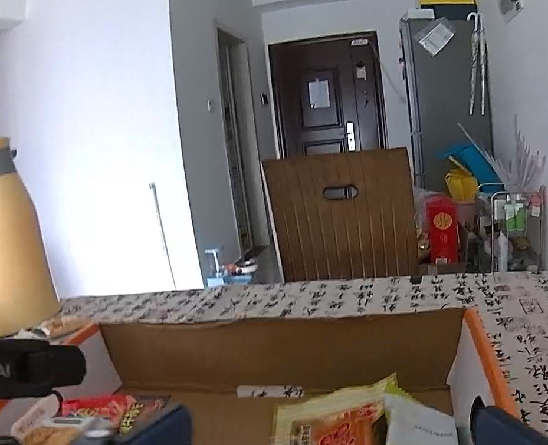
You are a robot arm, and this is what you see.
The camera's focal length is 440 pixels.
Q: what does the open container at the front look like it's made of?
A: It looks like cardboard.
Q: So how far away from us is the orange-yellow pack seen at (335, 422) in this picture?
A: 27 cm
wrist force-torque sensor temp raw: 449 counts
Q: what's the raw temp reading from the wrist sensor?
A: It reads 449 counts.
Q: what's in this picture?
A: An open cardboard box with a few packaged items sits on a table with a patterned cloth, with a brown panel, a dark door and a grey fridge-like cabinet in the room behind.
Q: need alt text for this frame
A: Wrist-camera view over an open box of packets on a table in a white-walled room.
